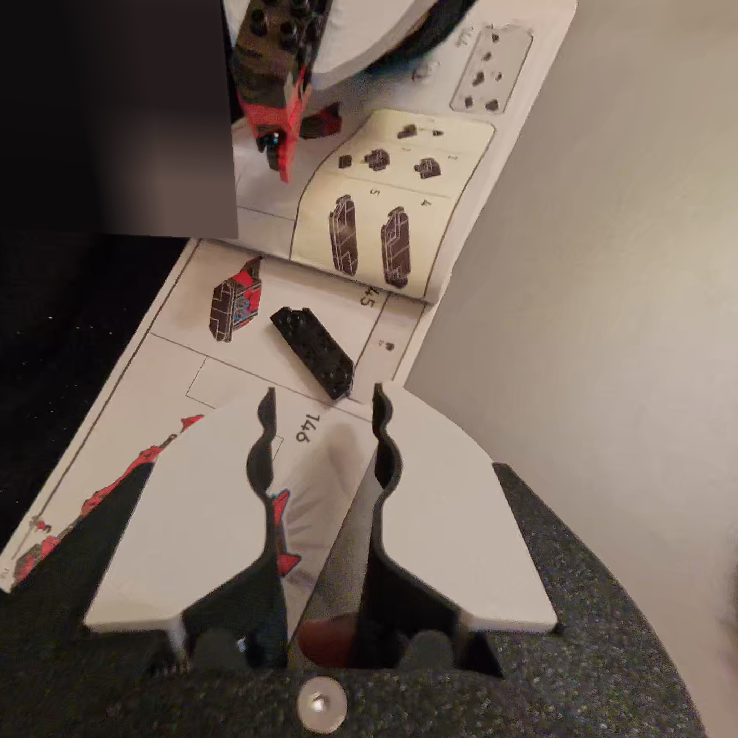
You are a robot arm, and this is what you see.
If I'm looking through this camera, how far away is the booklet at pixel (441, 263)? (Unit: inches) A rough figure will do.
7 inches

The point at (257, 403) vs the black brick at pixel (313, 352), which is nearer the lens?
the point at (257, 403)

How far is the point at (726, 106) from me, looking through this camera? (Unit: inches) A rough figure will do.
9 inches

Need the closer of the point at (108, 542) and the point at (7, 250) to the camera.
the point at (108, 542)

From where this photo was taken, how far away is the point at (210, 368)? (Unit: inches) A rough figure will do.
7 inches

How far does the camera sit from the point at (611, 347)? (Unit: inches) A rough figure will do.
7 inches

